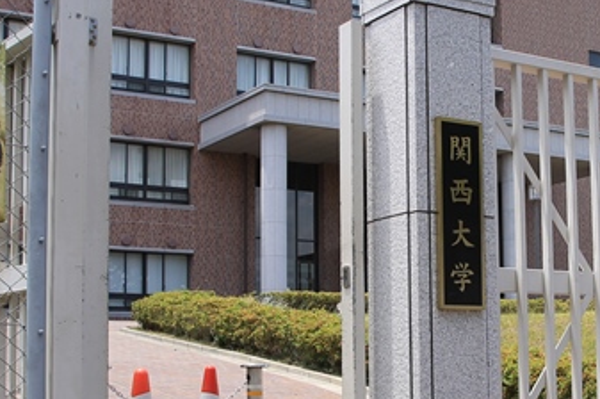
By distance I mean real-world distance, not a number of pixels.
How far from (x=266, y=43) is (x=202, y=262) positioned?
6618mm

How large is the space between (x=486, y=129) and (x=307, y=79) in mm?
26126

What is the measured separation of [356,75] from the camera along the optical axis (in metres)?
6.35

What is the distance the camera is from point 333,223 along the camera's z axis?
3277 centimetres

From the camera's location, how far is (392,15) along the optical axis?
6.25 meters

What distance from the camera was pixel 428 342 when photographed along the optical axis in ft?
19.1

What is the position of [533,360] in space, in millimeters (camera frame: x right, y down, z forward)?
(2994, 2075, 13425)

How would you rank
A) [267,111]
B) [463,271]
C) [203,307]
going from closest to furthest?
[463,271] < [203,307] < [267,111]

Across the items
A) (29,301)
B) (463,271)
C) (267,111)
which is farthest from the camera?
(267,111)

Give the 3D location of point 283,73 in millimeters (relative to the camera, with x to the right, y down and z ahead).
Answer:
(-421, -3659, 31940)

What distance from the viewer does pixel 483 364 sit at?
19.5ft

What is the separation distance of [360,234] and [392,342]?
0.67 meters

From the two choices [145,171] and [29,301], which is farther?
[145,171]

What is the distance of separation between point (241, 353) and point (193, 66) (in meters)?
12.3

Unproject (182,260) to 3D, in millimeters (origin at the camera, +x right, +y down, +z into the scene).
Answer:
(-3191, 1716, 30144)

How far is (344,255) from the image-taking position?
20.5ft

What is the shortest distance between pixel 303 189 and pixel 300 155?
64.4 inches

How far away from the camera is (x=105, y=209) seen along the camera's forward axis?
5255mm

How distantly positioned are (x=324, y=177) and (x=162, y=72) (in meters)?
5.87

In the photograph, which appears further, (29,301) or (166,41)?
(166,41)

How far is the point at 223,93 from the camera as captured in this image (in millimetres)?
30743

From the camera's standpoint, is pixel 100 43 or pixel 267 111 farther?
pixel 267 111

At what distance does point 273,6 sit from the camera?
1250 inches
